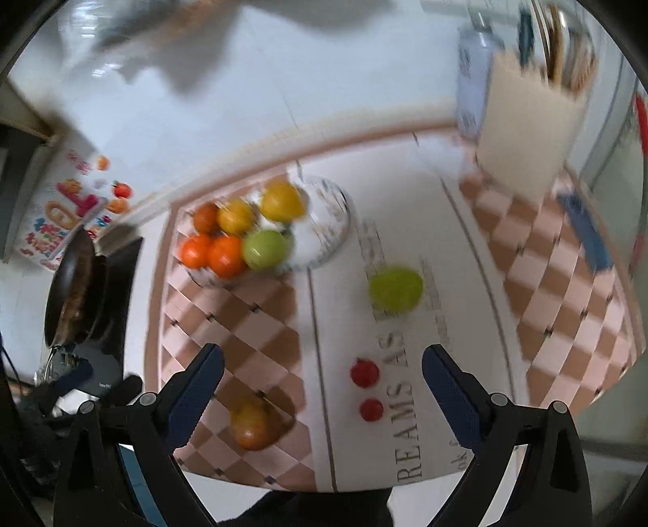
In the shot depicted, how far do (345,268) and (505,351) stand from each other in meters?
0.233

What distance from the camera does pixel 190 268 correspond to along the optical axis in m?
0.349

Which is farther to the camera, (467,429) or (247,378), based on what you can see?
(247,378)

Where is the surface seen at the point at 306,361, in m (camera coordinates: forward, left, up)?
(0.292, 0.019, -0.104)

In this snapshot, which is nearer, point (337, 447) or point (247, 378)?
point (337, 447)

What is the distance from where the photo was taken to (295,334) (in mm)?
309

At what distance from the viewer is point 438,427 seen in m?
0.218

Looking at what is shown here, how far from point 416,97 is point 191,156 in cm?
46.1

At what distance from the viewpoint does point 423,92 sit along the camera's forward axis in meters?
0.347

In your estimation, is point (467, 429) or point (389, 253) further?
point (389, 253)

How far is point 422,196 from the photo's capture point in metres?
0.339

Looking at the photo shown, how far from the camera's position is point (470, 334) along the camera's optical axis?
250mm

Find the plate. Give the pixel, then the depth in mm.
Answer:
[338, 227], 332 mm

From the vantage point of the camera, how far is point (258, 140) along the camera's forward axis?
1.407 ft

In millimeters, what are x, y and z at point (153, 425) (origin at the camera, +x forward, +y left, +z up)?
(51, 50, -45)

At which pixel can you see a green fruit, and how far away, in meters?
[395, 289], 0.255 meters

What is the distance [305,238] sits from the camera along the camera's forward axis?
0.353 m

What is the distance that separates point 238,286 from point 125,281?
1.164 feet

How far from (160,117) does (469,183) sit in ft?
1.806
